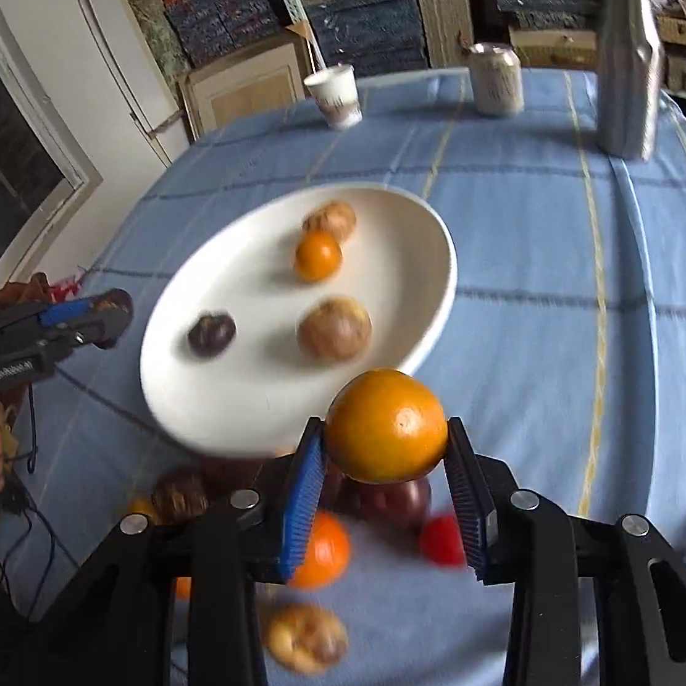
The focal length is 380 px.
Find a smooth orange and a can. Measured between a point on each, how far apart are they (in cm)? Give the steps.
Smooth orange: at (385, 422), depth ≈ 10.4 cm
Can: at (495, 65), depth ≈ 35.1 cm
Gap across the image ≈ 35.9 cm
Depth gap = 35.1 - 10.4 = 24.7 cm
Straight-line distance = √(gap across the image² + depth gap²) = √(35.9² + 24.7²) = 43.6 cm
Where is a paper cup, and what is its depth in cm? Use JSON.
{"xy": [334, 85], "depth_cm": 43.5}
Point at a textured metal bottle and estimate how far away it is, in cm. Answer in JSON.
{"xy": [619, 121], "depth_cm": 29.3}
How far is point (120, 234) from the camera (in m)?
0.50
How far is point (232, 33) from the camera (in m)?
1.10
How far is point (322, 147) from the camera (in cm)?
47.0
